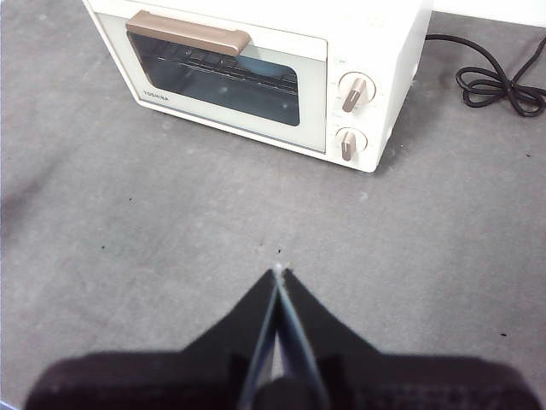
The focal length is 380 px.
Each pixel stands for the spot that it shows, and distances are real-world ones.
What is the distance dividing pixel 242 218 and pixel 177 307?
13.3 centimetres

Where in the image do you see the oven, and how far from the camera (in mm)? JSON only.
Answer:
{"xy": [256, 73], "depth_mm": 433}

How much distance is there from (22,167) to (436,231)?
0.579 meters

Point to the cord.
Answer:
(498, 80)

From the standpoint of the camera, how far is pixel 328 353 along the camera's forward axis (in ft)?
0.256

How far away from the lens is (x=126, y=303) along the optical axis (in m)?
0.442

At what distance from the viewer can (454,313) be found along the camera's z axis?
0.406 meters

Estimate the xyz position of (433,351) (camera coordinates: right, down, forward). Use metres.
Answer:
(0.155, 0.148, 0.388)

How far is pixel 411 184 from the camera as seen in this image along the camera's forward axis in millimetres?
496

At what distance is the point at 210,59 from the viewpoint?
1.516ft

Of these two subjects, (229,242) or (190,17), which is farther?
(229,242)

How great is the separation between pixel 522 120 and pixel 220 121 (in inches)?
16.58

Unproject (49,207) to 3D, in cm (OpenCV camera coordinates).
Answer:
(-31.1, 0.5, 52.3)

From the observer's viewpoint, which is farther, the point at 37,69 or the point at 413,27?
the point at 37,69

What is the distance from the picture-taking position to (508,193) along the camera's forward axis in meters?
0.478

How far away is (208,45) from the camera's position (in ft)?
1.248

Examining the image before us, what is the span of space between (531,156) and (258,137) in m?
0.358

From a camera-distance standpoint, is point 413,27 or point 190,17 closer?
point 413,27

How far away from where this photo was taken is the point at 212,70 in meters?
0.469
